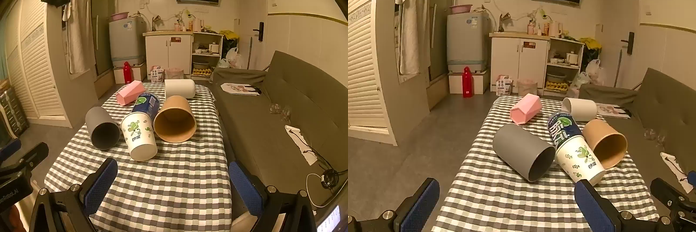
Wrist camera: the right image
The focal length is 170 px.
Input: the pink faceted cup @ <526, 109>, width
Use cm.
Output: 5.8cm.
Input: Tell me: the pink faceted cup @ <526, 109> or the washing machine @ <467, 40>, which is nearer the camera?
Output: The pink faceted cup.
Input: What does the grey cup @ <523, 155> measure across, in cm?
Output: 6.6cm.
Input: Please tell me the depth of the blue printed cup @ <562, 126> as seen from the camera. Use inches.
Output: 12.7in.
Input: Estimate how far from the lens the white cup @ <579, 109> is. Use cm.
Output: 44.1cm.
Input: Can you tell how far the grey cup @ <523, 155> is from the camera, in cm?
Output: 25.2cm.
